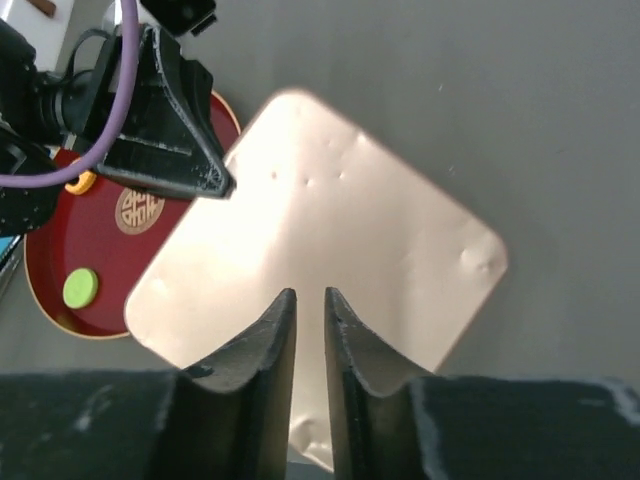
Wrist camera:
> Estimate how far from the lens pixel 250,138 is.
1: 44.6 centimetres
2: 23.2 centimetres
2
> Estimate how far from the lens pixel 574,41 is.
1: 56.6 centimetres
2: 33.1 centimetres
2
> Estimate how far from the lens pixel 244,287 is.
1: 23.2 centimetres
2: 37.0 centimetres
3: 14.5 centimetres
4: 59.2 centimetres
1
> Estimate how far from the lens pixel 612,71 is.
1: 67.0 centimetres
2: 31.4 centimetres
2
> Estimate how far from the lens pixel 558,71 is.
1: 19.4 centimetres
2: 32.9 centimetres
2
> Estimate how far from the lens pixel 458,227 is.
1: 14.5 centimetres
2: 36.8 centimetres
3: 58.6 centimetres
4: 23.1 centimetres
4
